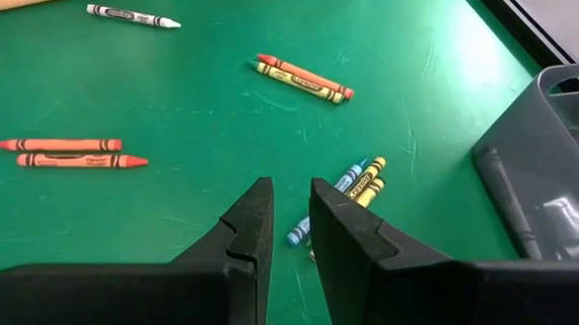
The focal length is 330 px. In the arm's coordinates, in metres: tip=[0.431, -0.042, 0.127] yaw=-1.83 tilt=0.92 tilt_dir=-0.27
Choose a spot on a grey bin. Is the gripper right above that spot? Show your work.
Grey bin: at (532, 161)
Going straight down, the gripper lands at: (277, 269)
Offset right in the image ≈ 0.163 m
Offset up in the image ≈ 0.058 m
Image right, in the arm's axes = (cos(yaw), sin(yaw)) = (cos(-1.83), sin(-1.83)) = (-0.256, -0.967)
Image up, in the arm's axes = (-sin(yaw), cos(yaw)) = (0.967, -0.256)
Move = offset right × image right + offset up × image up = 0.163 × (-0.256, -0.967) + 0.058 × (0.967, -0.256) = (0.014, -0.172) m
New position = tip + move = (0.431, -0.042) + (0.014, -0.172) = (0.445, -0.214) m
Length of the move = √(0.014² + (-0.172)²) = 0.173 m
Lined up (within 0.02 m)? 0.173 ≥ 0.02, so no
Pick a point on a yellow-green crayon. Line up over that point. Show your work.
Yellow-green crayon: at (372, 189)
Going straight down, the gripper lands at: (277, 269)
Offset right in the image ≈ 0.069 m
Offset up in the image ≈ 0.055 m
Image right, in the arm's axes = (cos(yaw), sin(yaw)) = (cos(-1.83), sin(-1.83)) = (-0.256, -0.967)
Image up, in the arm's axes = (-sin(yaw), cos(yaw)) = (0.967, -0.256)
Move = offset right × image right + offset up × image up = 0.069 × (-0.256, -0.967) + 0.055 × (0.967, -0.256) = (0.036, -0.081) m
New position = tip + move = (0.431, -0.042) + (0.036, -0.081) = (0.467, -0.123) m
Length of the move = √(0.036² + (-0.081)²) = 0.089 m
Already lined up (within 0.02 m)? 0.089 ≥ 0.02, so no
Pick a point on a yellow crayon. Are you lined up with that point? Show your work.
Yellow crayon: at (280, 75)
Going straight down, the gripper lands at: (277, 269)
Offset right in the image ≈ 0.005 m
Offset up in the image ≈ 0.158 m
Image right, in the arm's axes = (cos(yaw), sin(yaw)) = (cos(-1.83), sin(-1.83)) = (-0.256, -0.967)
Image up, in the arm's axes = (-sin(yaw), cos(yaw)) = (0.967, -0.256)
Move = offset right × image right + offset up × image up = 0.005 × (-0.256, -0.967) + 0.158 × (0.967, -0.256) = (0.152, -0.045) m
New position = tip + move = (0.431, -0.042) + (0.152, -0.045) = (0.583, -0.087) m
Length of the move = √(0.152² + (-0.045)²) = 0.159 m
Lined up (within 0.02 m)? 0.159 ≥ 0.02, so no
